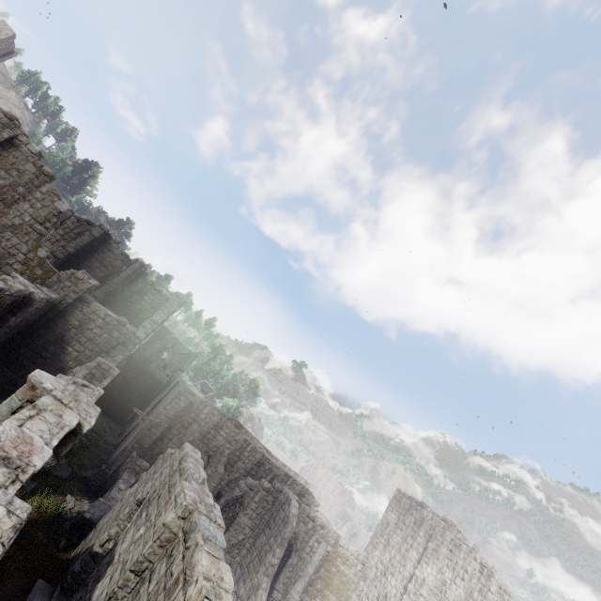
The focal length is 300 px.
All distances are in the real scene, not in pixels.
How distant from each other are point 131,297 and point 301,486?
23710 millimetres

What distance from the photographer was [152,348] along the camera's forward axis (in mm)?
35688

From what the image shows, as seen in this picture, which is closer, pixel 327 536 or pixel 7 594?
pixel 7 594

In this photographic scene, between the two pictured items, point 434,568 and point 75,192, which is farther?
point 75,192

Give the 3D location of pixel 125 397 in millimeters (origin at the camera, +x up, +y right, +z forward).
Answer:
(-10987, -19797, 33969)

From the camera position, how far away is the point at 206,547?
20.2 ft

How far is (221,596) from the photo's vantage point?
5.09 metres

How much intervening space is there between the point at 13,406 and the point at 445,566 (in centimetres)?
2657

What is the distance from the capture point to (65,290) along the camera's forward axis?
18812 mm

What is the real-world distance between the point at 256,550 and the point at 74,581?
12.6 metres

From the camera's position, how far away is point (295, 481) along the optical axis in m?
26.8

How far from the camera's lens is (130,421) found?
102ft

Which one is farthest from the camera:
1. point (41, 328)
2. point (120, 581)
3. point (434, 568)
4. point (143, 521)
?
point (434, 568)

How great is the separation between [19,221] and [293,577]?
30.1 meters

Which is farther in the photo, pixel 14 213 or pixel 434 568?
pixel 434 568

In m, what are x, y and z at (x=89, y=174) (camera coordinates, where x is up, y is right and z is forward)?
(23.06, -38.50, 54.88)

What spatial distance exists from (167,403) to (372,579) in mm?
21000

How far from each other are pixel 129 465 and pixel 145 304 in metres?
15.1

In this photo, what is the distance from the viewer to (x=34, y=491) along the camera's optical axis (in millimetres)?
14398

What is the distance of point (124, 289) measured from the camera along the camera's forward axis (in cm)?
2869

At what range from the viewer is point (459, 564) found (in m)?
20.0

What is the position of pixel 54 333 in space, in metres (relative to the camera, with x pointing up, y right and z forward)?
(-2.07, -15.28, 18.70)

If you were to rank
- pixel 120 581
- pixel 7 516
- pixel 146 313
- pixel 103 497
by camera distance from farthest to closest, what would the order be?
pixel 146 313
pixel 103 497
pixel 120 581
pixel 7 516
